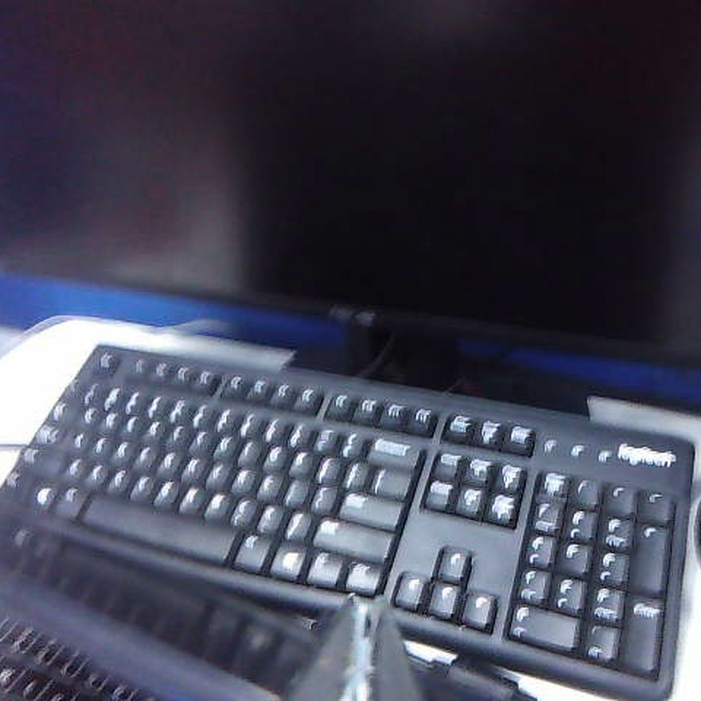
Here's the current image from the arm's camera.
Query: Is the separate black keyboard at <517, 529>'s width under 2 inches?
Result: no
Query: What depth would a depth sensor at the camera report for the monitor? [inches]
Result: 11.0 inches from the camera.
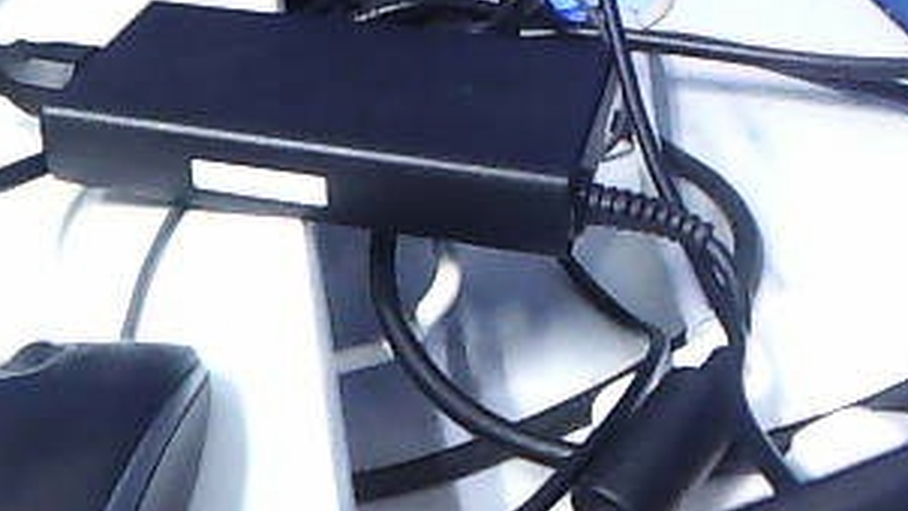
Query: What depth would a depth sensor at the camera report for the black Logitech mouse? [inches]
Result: 8.8 inches from the camera.
